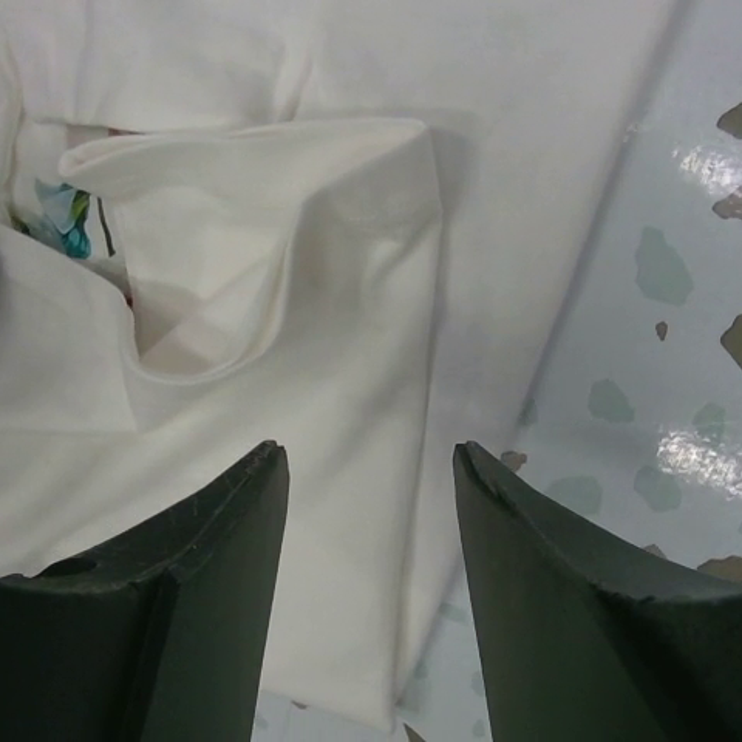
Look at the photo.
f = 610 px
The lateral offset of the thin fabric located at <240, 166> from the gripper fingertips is 38 mm left.
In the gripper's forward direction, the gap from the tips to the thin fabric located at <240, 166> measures 81 mm.
